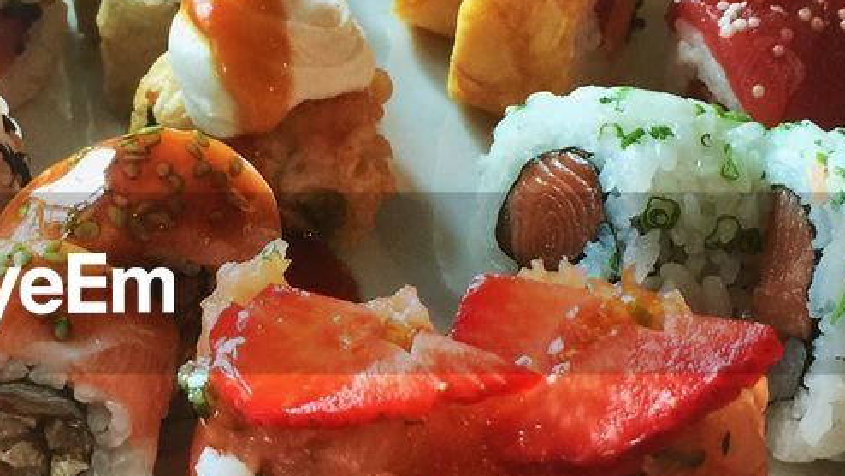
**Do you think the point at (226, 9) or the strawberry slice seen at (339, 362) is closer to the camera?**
the strawberry slice seen at (339, 362)

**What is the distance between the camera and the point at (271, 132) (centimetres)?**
29.1 cm

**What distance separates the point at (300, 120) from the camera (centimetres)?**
29.2 cm

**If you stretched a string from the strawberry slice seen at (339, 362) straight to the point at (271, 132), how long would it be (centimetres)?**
6.7 cm

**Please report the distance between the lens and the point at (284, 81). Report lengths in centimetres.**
28.7 cm

